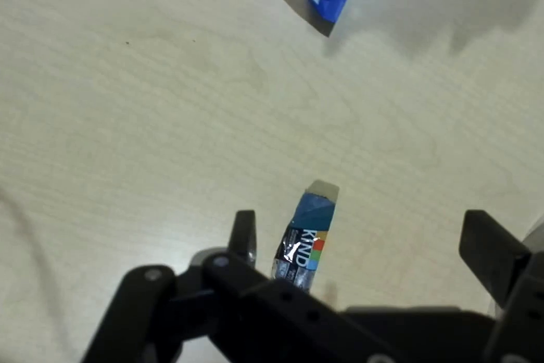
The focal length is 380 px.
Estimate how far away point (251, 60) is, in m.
0.31
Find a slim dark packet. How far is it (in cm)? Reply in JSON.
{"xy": [308, 237], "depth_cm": 32.8}
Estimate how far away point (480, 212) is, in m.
0.15
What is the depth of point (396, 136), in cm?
32.8
